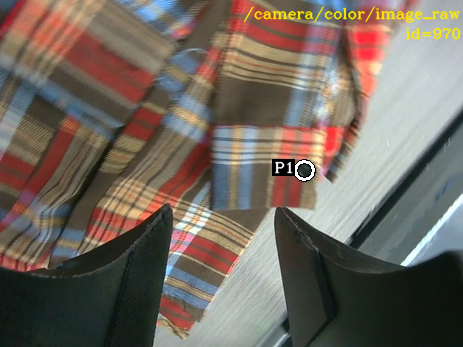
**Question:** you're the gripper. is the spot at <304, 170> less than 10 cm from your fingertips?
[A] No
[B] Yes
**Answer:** [B]

